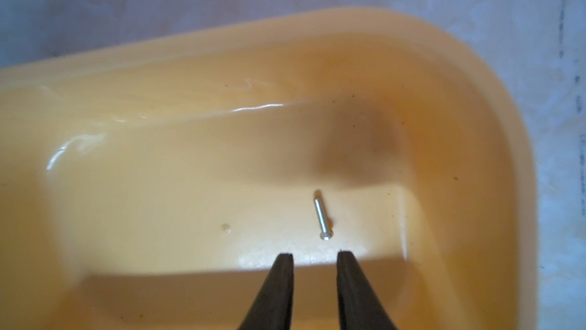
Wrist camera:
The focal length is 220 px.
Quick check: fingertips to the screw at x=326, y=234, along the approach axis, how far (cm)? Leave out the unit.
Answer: 3.2
